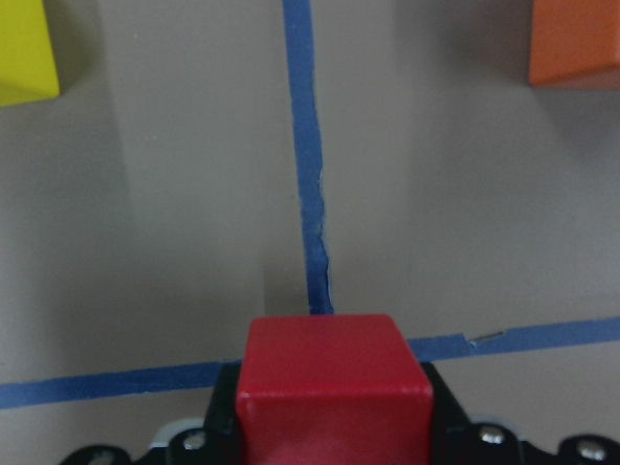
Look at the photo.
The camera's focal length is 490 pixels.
Input: The red block at <334, 389> — depth? Reply in plain English.
Output: The estimated depth of the red block at <334, 389> from the camera is 0.134m.
Input: Work out how much the end effector should move sideways and vertically to point at the red block at <334, 389>. Reply in plain English.
Output: Aiming the tool tip at the red block at <334, 389> without moving forward requires 0.001m to the right and 0.012m up.
